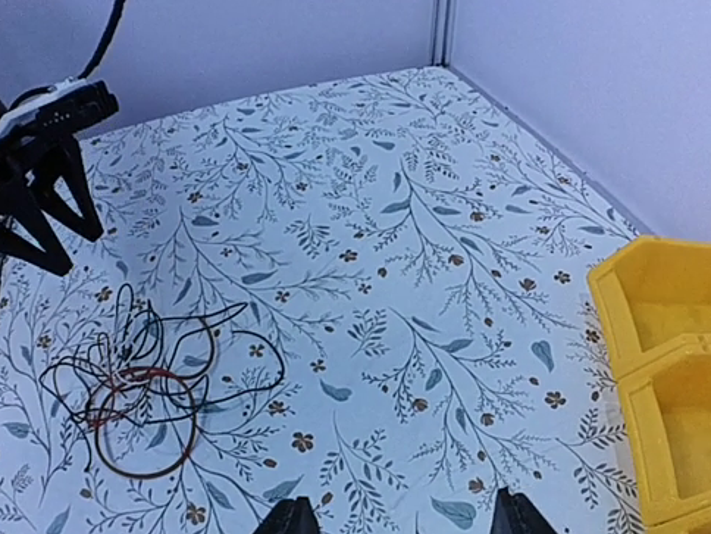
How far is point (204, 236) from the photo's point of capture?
51.4 centimetres

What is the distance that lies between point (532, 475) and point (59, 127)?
39.7cm

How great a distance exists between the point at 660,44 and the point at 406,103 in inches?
14.95

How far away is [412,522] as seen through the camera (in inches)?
12.11

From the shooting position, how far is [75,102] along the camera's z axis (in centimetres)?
26.2

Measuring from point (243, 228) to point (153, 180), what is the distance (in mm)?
167

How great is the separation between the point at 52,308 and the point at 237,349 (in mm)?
211

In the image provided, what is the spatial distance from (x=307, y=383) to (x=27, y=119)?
28.1cm

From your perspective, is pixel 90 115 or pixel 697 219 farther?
pixel 697 219

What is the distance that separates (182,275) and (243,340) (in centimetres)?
10.6

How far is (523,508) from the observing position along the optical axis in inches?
3.22

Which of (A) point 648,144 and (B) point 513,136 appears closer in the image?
(A) point 648,144

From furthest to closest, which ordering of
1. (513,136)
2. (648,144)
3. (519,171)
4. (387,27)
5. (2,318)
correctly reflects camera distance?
(387,27) > (513,136) > (519,171) > (648,144) > (2,318)

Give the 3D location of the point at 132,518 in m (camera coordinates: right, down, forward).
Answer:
(-0.162, 0.179, 0.305)

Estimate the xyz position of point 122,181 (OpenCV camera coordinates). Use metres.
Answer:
(-0.300, -0.107, 0.590)

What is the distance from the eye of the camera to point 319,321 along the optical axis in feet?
1.421

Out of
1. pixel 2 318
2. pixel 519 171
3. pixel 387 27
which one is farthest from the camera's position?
pixel 387 27

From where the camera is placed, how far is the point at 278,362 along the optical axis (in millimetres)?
404

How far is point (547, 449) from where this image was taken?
340 mm

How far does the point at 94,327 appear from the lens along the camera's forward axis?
0.428 meters

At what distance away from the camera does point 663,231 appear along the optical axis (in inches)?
20.27

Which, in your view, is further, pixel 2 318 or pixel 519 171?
pixel 519 171

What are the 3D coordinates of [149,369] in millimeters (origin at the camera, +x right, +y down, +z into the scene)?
(-176, 87, 396)
